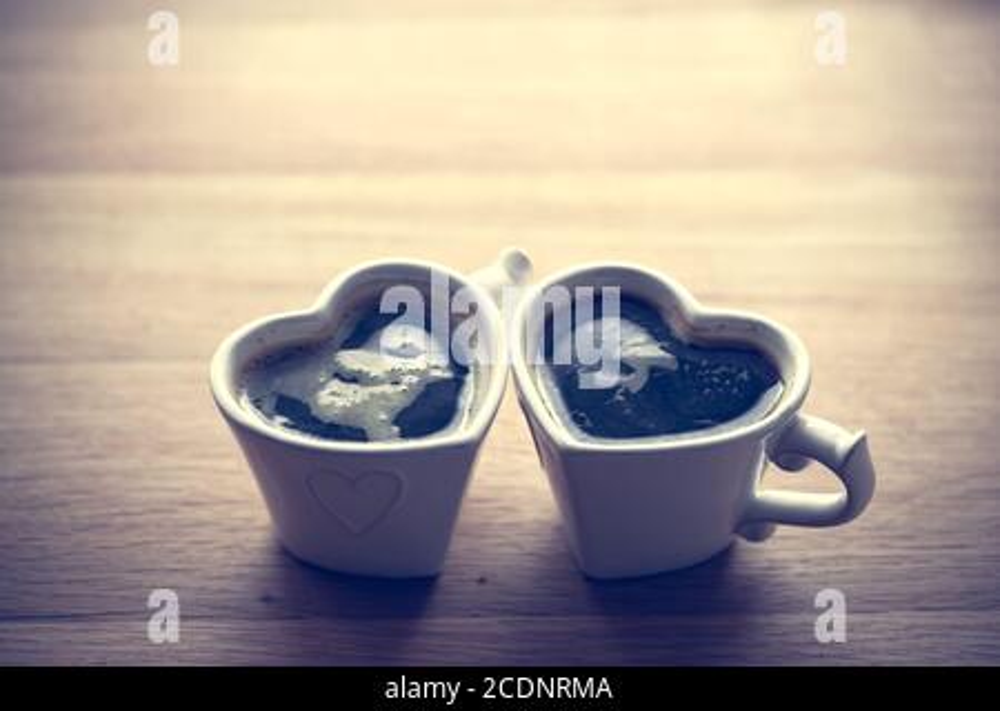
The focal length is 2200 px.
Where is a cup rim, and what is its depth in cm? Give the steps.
Position in the image: (690, 318)
Edge pixels: (512, 352), (810, 378)
Size in pixels = √((810 - 512)² + (378 - 352)²) = 299 px
True size ≈ 8.5 cm
Distance from the camera = focal length × true size / size in pixels = 2200 × 8.5 / 299 = 62.5 cm
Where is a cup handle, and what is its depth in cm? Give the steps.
Position in the image: (805, 503)
Edge pixels: (743, 536), (865, 434)
Size in pixels = √((865 - 743)² + (536 - 434)²) = 159 px
True size ≈ 4.6 cm
Distance from the camera = focal length × true size / size in pixels = 2200 × 4.6 / 159 = 63.6 cm
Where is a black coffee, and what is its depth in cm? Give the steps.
Position in the image: (654, 381)
Edge pixels: (538, 369), (781, 389)
Size in pixels = √((781 - 538)² + (389 - 369)²) = 244 px
True size ≈ 7.1 cm
Distance from the camera = focal length × true size / size in pixels = 2200 × 7.1 / 244 = 64.0 cm
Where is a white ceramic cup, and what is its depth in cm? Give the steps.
Position in the image: (687, 469)
Edge pixels: (523, 407), (870, 496)
Size in pixels = √((870 - 523)² + (496 - 407)²) = 358 px
True size ≈ 10.2 cm
Distance from the camera = focal length × true size / size in pixels = 2200 × 10.2 / 358 = 62.7 cm
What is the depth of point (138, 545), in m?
0.66
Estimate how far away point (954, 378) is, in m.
0.72
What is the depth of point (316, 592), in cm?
64.5
